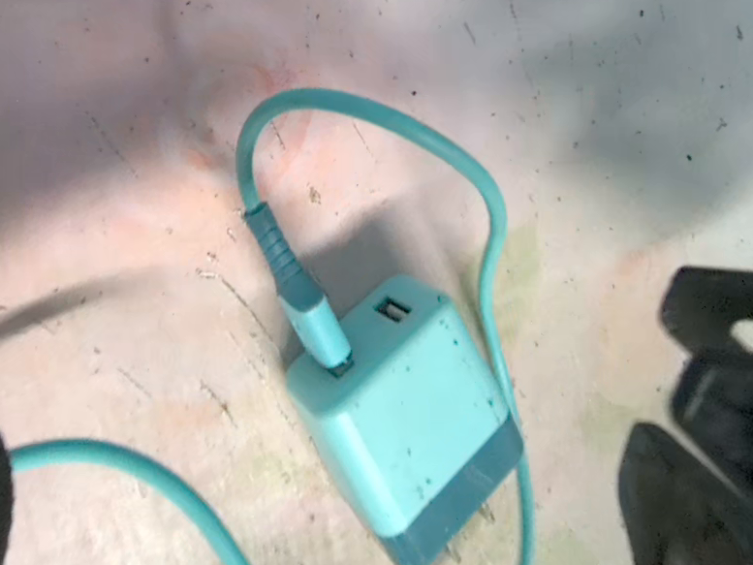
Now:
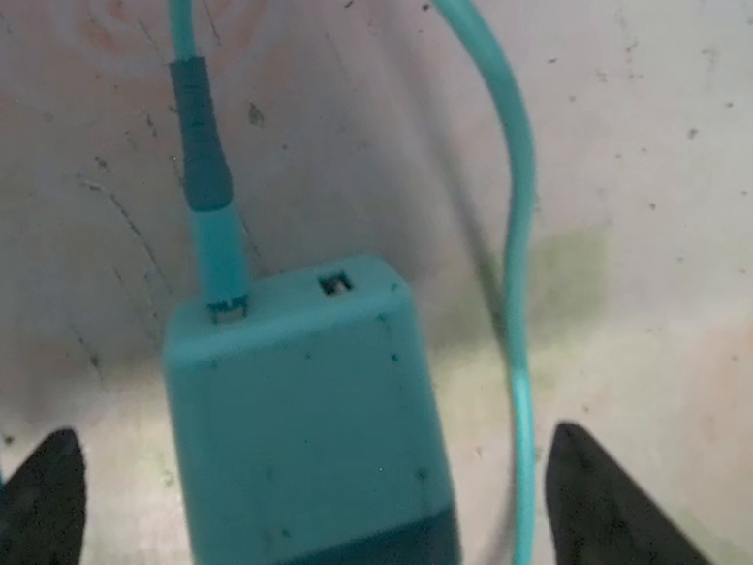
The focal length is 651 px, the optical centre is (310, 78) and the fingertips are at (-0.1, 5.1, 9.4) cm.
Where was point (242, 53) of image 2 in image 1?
[301, 152]
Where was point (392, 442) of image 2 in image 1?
[469, 392]
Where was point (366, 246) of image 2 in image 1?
[392, 268]
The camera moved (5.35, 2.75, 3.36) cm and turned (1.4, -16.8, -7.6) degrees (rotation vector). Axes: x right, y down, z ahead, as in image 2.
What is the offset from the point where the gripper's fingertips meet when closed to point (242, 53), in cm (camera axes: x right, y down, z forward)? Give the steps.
In image 1: (301, 152)
Lens distortion: small
Without the rotation = (301, 152) rotated by (-1.4, 16.8, 7.6) degrees = (485, 182)
Parallax in x = 485 - 242 = 243 px
Pixels from centre = 485 - 310 = 175 px
Depth = (focal length × move right - pixels from centre × move ahead) / parallax = (651 × 5.35 - 175 × 3.36) / 243 = (3482.85 - 588) / 243 = 2894.85 / 243 = 11.9 cm
Right of the camera = (x - centre x) × depth / focal length = (242 - 310) × 11.9 / 651 = -1.2 cm
Down from the camera = (y - centre y) × depth / focal length = (53 - 78) × 11.9 / 651 = -0.5 cm
Offset = (right, down, depth) - fingertips = (-1.2, -0.5, 11.9) - (-0.1, 5.1, 9.4) = (-1.1, -5.6, 2.5) cm
Would closing now pinch that exact spot? no
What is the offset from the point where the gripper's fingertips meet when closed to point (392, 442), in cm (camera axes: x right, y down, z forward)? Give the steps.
In image 1: (469, 392)
Lens distortion: small
Without the rotation = (469, 392) rotated by (-1.4, 16.8, 7.6) degrees = (644, 485)
Parallax in x = 644 - 392 = 252 px
Pixels from centre = 644 - 310 = 334 px
Depth = (focal length × move right - pixels from centre × move ahead) / parallax = (651 × 5.35 - 334 × 3.36) / 252 = (3482.85 - 1122.24) / 252 = 2360.61 / 252 = 9.4 cm
Right of the camera ≈ 1.2 cm
Down from the camera ≈ 4.9 cm
Offset = (right, down, depth) - fingertips = (1.2, 4.9, 9.4) - (-0.1, 5.1, 9.4) = (1.3, -0.2, 0.0) cm
Would closing now pinch that exact spot? yes
